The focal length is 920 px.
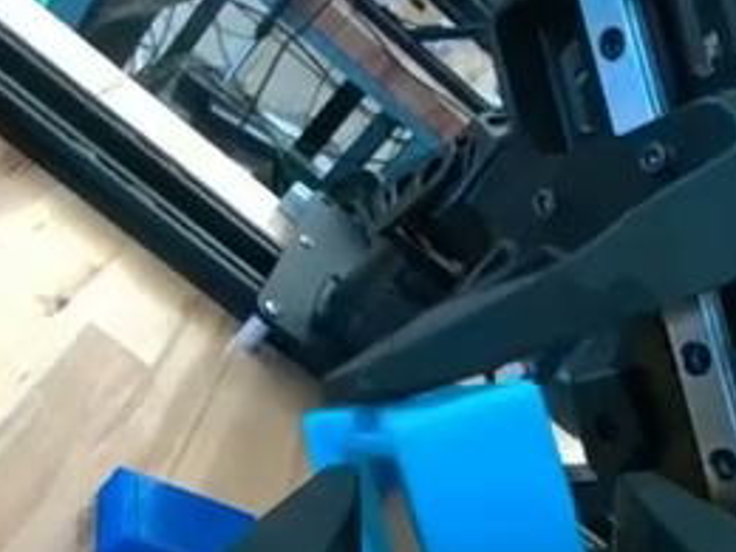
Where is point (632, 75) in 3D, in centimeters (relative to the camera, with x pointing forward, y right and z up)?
(17.3, 5.0, 3.7)

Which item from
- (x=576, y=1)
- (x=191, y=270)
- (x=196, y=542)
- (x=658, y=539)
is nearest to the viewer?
(x=658, y=539)

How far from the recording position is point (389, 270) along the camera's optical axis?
49.6cm

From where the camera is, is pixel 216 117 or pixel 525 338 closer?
pixel 525 338

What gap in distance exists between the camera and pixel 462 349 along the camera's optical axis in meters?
0.13

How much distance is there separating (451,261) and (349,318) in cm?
6.5

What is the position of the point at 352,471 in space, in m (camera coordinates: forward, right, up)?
(0.099, -0.002, -0.021)

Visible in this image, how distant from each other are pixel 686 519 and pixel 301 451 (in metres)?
0.38

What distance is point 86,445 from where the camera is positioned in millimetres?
356

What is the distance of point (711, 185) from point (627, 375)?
5.4cm

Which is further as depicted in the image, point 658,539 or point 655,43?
point 655,43

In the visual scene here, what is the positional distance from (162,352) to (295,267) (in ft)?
0.41

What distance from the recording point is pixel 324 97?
2.29m

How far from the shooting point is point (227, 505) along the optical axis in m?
0.36

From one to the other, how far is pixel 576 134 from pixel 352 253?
41.4 centimetres

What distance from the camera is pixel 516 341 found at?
134 millimetres

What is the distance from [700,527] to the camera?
8.3 centimetres

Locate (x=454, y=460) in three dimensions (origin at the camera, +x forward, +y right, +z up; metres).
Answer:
(0.093, 0.009, -0.019)

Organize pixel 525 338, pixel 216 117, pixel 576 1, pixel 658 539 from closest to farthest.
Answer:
pixel 658 539 < pixel 525 338 < pixel 576 1 < pixel 216 117

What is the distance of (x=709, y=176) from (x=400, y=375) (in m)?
0.06

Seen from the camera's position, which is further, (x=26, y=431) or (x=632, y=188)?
(x=26, y=431)

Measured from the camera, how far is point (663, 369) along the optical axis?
6.90 inches

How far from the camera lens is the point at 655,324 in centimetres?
17.6
